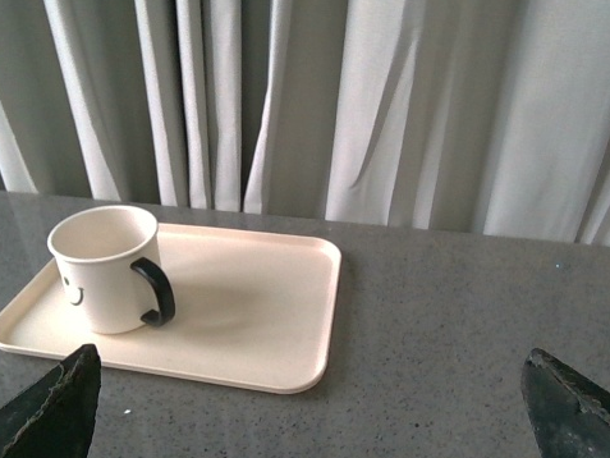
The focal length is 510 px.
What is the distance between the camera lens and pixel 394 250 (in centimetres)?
58.8

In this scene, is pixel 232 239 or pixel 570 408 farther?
pixel 232 239

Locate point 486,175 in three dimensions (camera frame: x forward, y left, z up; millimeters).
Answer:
(596, -206, 60)

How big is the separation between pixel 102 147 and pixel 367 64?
13.55 inches

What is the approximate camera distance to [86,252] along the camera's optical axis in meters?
0.464

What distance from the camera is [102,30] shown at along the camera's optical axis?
576 mm

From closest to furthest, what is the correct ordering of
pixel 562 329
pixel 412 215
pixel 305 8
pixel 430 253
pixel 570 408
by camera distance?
pixel 570 408 < pixel 562 329 < pixel 305 8 < pixel 430 253 < pixel 412 215

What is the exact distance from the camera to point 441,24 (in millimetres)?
488

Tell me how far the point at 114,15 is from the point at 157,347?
1.251 feet

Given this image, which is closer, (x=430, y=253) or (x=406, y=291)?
(x=406, y=291)

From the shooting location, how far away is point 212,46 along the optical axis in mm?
542

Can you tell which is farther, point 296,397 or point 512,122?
point 512,122

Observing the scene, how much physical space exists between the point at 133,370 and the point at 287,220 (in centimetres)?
28.9

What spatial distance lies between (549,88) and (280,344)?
0.353 metres

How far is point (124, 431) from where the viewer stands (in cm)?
36.1

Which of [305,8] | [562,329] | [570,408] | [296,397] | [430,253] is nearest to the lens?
[570,408]

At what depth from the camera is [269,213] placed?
0.653 m

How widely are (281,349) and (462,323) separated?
171 millimetres

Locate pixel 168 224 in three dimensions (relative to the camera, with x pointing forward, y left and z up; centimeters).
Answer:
(60.0, 16.4, 0.5)

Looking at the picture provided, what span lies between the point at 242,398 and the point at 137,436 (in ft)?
0.272

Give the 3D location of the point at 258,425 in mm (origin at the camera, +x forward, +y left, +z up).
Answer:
(371, 34, -146)

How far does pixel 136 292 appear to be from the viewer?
0.428 m

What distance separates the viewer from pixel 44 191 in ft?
2.290
